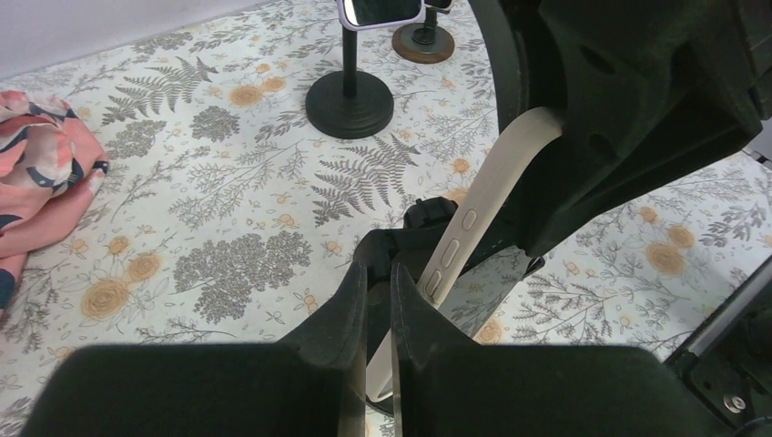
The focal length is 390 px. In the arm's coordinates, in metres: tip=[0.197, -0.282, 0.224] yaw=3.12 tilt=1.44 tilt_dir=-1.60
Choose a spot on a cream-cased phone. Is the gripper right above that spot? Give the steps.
Cream-cased phone: pixel (532, 131)
Spot straight below the gripper: (367, 381)
Error right in the picture ~ 0.036 m
Error up in the picture ~ 0.012 m
Picture right, in the arm's axes = (cos(yaw), sin(yaw)) = (cos(3.12), sin(3.12)) = (-1.000, 0.022)
Picture up, in the arm's axes = (-sin(yaw), cos(yaw)) = (-0.022, -1.000)
Move = error right * picture right + error up * picture up = 0.036 * (-1.000, 0.022) + 0.012 * (-0.022, -1.000) = (-0.036, -0.011) m
Target = tip + move = (0.197, -0.282) + (-0.036, -0.011) = (0.161, -0.293) m
Distance to move = sqrt((-0.036)**2 + (-0.011)**2) = 0.038 m
Lined up (within 0.02 m)? 0.038 >= 0.02, so no
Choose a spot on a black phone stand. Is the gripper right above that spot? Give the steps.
Black phone stand: pixel (350, 99)
Spot straight below the gripper: (367, 381)
Error right in the picture ~ -0.031 m
Error up in the picture ~ 0.325 m
Picture right, in the arm's axes = (cos(yaw), sin(yaw)) = (cos(3.12), sin(3.12)) = (-1.000, 0.022)
Picture up, in the arm's axes = (-sin(yaw), cos(yaw)) = (-0.022, -1.000)
Move = error right * picture right + error up * picture up = -0.031 * (-1.000, 0.022) + 0.325 * (-0.022, -1.000) = (0.024, -0.326) m
Target = tip + move = (0.197, -0.282) + (0.024, -0.326) = (0.221, -0.608) m
Distance to move = sqrt(0.024**2 + (-0.326)**2) = 0.327 m
Lined up (within 0.02 m)? 0.327 >= 0.02, so no
